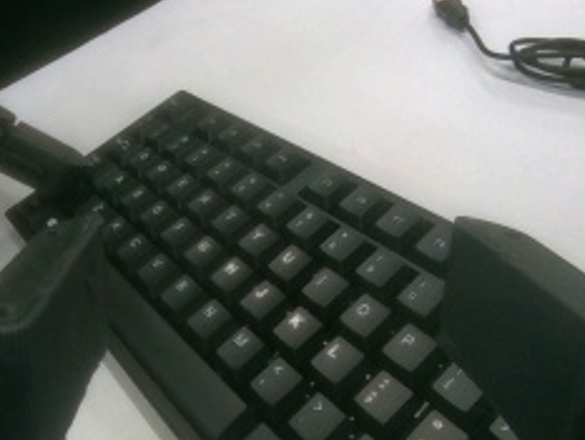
* **excess range of pixel column 257, row 49 relative to pixel column 458, row 59 (inches):** 2
* **pixel column 31, row 18 distance from viewpoint (inches):** 18
* **nearest pick (pixel column 3, row 416, pixel column 525, row 132):** pixel column 3, row 416
* **pixel column 28, row 194 depth (inches):** 11
* **pixel column 490, row 375 depth value (inches):** 3
